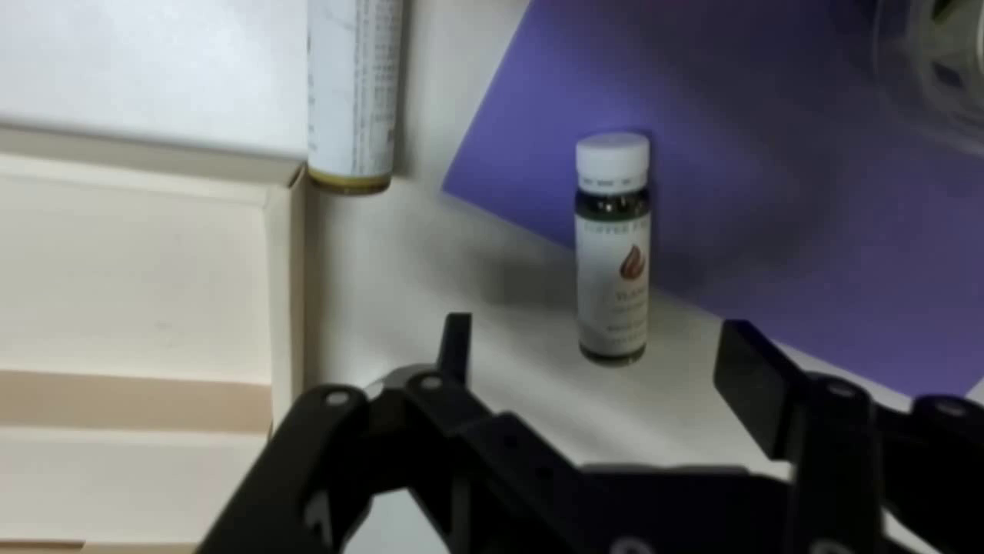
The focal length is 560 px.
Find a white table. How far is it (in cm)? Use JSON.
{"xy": [430, 238], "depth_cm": 19.5}
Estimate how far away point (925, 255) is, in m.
0.217
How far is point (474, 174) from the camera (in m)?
0.185
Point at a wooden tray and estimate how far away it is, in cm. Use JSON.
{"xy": [286, 292], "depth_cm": 17.7}
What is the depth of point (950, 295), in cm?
22.8
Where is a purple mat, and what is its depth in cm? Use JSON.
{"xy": [730, 177], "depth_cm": 19.4}
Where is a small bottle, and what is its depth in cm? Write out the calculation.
Position in the image: (612, 285)
Endpoints: (613, 132), (613, 358)
Size in pixels = 358 − 132 = 226 px
True size ≈ 7.9 cm
Depth = focal length × true size ÷ size in pixels = 560 × 7.9 ÷ 226 = 19.6 cm
